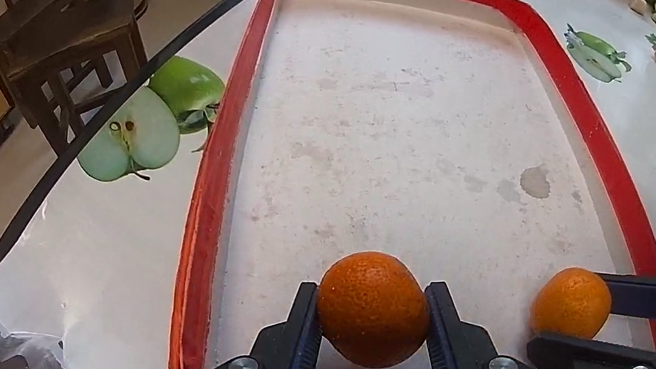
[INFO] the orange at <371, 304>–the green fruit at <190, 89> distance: 16.2 centimeters
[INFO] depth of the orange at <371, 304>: 9.9 centimeters
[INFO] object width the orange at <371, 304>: 3.0 centimeters
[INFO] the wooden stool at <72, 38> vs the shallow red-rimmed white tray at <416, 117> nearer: the shallow red-rimmed white tray
